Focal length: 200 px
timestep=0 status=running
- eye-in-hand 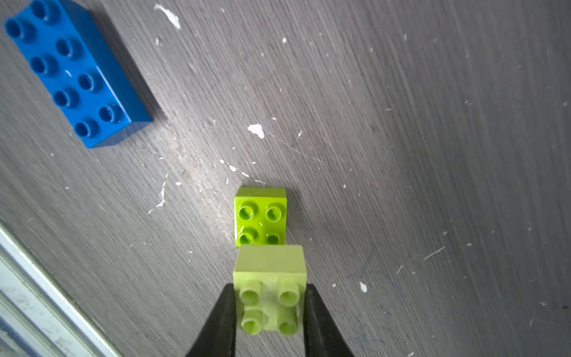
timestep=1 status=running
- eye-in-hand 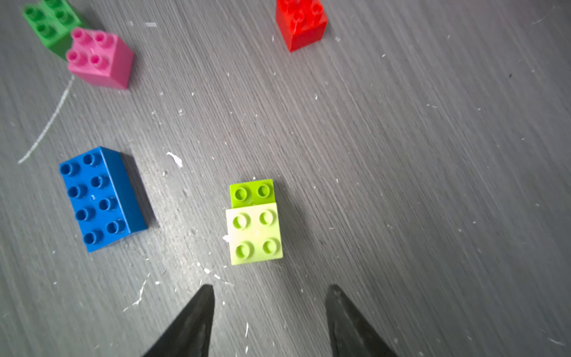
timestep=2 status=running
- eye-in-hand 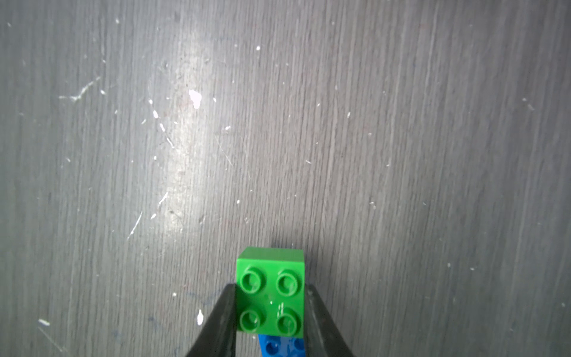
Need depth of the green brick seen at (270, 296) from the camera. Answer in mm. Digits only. 89
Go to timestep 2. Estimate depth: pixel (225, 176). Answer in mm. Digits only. 132
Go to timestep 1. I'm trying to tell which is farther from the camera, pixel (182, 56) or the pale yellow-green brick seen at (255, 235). pixel (182, 56)
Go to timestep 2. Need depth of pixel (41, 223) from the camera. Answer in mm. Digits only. 141
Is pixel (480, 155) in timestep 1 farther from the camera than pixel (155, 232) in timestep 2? Yes.
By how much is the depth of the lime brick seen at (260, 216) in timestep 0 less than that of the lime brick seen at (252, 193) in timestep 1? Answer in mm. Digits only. 21
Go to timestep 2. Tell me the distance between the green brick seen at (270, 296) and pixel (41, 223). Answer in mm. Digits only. 173
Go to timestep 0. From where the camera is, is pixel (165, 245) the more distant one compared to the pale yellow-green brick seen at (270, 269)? Yes.
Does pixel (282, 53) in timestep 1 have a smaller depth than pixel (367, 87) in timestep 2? No.
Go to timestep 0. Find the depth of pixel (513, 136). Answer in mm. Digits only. 126
